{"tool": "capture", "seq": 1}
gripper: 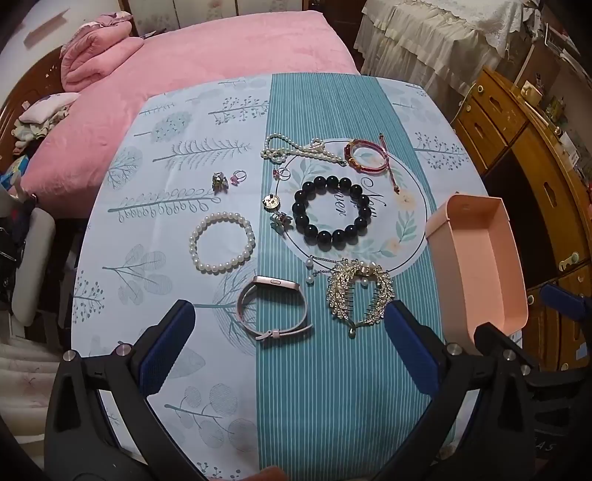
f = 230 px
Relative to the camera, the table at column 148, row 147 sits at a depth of 320 mm.
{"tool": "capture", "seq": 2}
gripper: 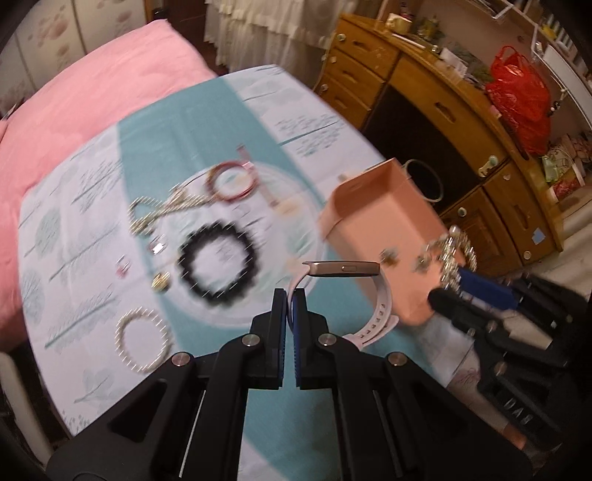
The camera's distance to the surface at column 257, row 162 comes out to 298 mm.
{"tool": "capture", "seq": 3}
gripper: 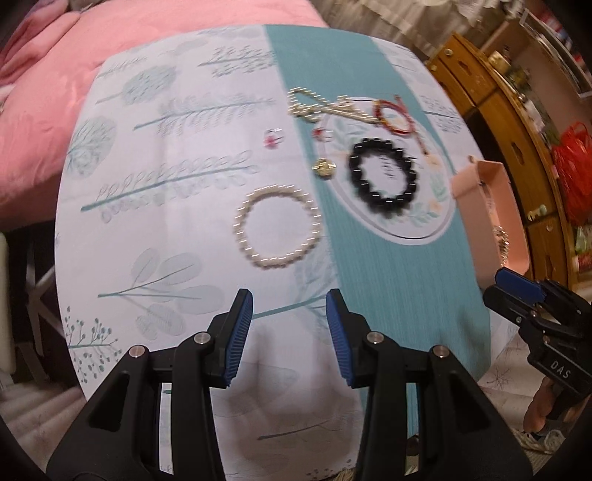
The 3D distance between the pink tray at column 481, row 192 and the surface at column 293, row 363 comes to 284 mm.
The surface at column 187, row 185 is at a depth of 190 mm.
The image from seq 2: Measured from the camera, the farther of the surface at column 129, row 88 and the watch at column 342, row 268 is the surface at column 129, row 88.
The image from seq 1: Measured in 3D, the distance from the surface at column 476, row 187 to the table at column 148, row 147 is 563 mm.
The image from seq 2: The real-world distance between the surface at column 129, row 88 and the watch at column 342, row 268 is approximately 891 mm.
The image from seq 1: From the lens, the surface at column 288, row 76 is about 398 mm away.
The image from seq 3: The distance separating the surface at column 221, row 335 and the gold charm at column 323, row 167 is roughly 180 mm.
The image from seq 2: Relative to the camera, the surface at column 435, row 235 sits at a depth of 260 mm.
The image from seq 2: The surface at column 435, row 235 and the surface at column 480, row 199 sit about 562 mm from each other.
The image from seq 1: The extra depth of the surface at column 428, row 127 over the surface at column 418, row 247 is 95 mm.
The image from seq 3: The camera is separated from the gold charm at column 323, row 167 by 215 mm.
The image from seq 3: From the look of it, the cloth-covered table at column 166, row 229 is 177 mm from the camera.
